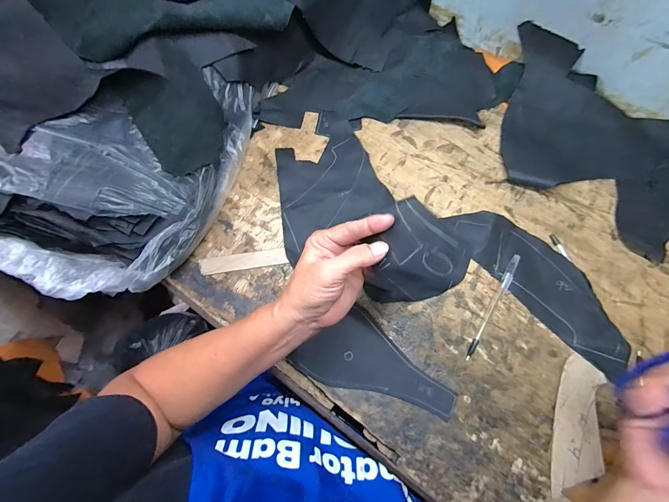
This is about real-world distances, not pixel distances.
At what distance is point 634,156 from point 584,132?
0.258 ft

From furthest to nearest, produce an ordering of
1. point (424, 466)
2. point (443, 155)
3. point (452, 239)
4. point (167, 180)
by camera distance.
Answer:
point (443, 155), point (167, 180), point (424, 466), point (452, 239)

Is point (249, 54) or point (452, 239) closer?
point (452, 239)

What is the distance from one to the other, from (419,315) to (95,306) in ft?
3.533

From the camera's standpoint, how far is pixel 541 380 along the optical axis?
1.302 feet

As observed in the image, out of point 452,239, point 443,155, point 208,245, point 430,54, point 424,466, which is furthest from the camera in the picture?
point 430,54

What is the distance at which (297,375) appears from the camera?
1.337 feet

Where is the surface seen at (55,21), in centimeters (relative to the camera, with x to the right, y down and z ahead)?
(-34.6, -28.5, 39.5)

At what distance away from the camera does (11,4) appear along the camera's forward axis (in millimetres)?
391

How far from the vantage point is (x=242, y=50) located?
1.476 feet

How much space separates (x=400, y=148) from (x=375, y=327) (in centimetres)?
28.0

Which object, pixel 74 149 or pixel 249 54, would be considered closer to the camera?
pixel 74 149

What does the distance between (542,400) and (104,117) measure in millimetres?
641

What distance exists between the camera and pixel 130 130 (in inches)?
15.70

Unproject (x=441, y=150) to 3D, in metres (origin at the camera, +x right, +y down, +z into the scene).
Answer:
(0.169, -0.158, 0.503)

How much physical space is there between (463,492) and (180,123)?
0.557 metres

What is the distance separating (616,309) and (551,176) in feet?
0.677

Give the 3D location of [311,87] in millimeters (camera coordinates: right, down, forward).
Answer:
(-39, -278, 544)

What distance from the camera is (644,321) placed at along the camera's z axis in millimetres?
422

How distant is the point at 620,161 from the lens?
49.2cm

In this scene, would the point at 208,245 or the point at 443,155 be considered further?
the point at 443,155

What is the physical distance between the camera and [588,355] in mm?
399

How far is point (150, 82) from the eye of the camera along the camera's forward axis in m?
0.400
